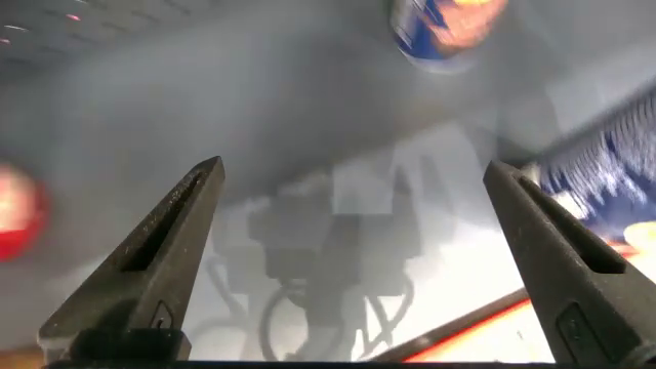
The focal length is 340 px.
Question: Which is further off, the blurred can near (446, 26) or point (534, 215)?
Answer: the blurred can near (446, 26)

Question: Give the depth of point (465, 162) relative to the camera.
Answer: 22.3 cm

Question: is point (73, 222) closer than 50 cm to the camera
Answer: yes

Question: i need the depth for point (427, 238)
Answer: 20.9 cm

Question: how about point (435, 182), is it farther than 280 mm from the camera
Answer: no

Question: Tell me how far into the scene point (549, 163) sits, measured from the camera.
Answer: 21.0 cm

